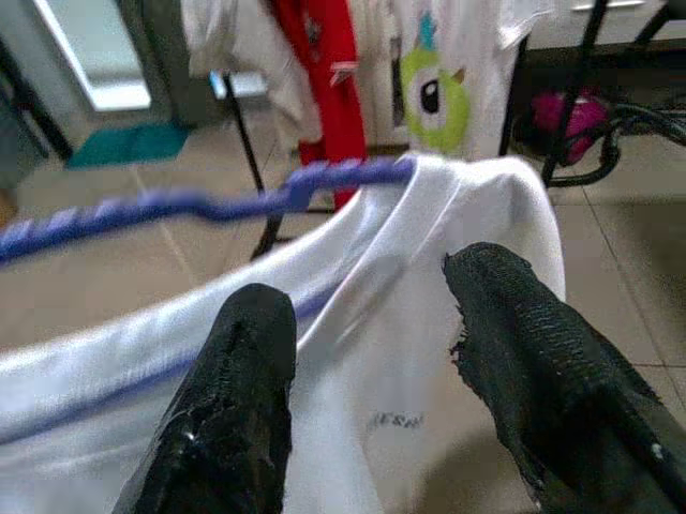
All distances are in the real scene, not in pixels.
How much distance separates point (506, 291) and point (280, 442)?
45 mm

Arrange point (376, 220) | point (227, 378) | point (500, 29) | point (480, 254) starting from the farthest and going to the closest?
point (500, 29) → point (376, 220) → point (480, 254) → point (227, 378)

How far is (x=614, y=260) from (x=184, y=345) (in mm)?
1198

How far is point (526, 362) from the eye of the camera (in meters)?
0.06

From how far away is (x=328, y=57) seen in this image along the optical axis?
803 millimetres

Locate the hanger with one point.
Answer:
(213, 205)

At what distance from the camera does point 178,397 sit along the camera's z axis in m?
0.07

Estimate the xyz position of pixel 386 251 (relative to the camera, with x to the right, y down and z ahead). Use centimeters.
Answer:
(1.5, 0.0, 15.1)

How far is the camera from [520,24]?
72.6cm

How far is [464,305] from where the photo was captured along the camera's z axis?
91 mm

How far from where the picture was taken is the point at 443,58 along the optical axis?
0.88 m

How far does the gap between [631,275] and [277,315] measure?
1206mm

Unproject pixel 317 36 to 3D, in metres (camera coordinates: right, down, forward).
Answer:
(-0.049, -0.410, 0.824)

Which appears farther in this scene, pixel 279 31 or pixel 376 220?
pixel 279 31

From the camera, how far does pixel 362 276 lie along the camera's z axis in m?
0.15

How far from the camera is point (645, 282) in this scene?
3.409ft

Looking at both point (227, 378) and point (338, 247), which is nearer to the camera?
point (227, 378)

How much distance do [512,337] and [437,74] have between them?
36.95 inches
